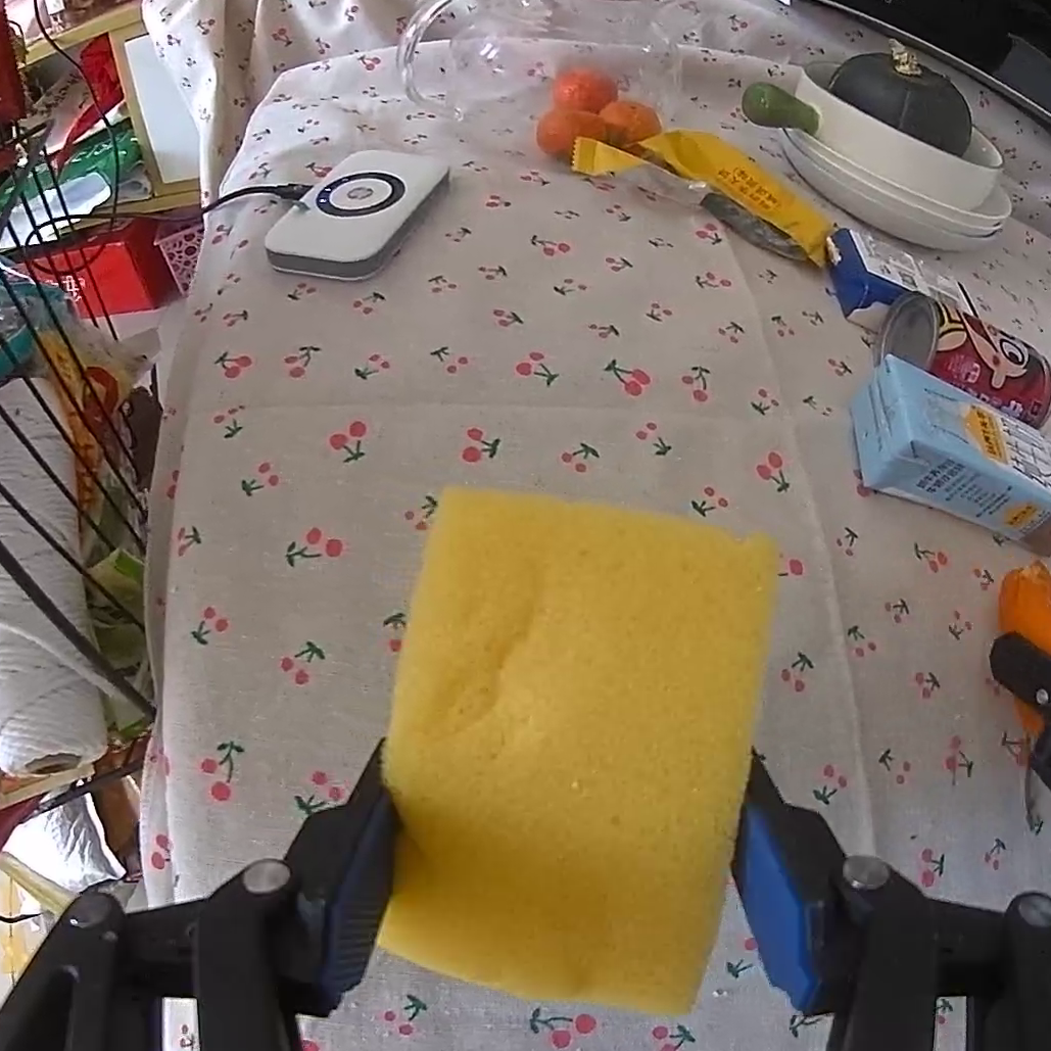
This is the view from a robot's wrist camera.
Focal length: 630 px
Would you mind estimating how wide the yellow sponge at (578, 739) is? Spell it out.
six centimetres
